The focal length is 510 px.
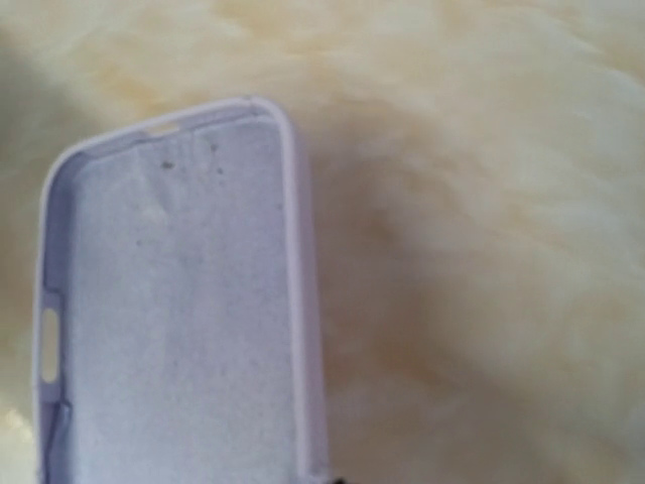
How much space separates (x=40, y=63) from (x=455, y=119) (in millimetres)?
179

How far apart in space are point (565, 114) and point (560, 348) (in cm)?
7.7

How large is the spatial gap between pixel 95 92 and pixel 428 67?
13.1 cm

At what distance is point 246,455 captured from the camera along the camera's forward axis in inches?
3.98

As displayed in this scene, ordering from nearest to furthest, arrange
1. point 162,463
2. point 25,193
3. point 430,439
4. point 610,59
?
point 162,463 → point 430,439 → point 610,59 → point 25,193

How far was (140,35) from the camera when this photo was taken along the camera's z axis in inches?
7.87

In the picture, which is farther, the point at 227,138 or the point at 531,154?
the point at 531,154

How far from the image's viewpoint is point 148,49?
196 mm

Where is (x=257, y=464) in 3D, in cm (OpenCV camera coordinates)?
(-1.2, 4.5, 10.0)

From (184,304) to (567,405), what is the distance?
108 mm

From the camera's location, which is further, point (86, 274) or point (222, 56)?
point (222, 56)

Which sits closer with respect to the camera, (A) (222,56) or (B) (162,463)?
(B) (162,463)

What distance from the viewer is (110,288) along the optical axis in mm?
119

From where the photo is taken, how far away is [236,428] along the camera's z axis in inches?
4.04

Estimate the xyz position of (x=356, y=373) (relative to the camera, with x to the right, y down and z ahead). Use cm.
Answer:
(1.1, 3.8, 14.7)

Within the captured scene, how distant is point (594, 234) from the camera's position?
5.76 inches

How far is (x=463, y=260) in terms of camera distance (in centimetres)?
15.1

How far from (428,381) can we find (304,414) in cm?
5.9

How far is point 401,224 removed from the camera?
15.8 cm

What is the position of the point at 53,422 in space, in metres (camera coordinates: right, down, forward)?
(-0.065, 0.044, 0.114)

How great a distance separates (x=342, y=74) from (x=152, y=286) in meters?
0.104

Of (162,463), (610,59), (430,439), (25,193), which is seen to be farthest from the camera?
(25,193)

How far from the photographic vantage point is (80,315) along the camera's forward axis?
12.0 cm
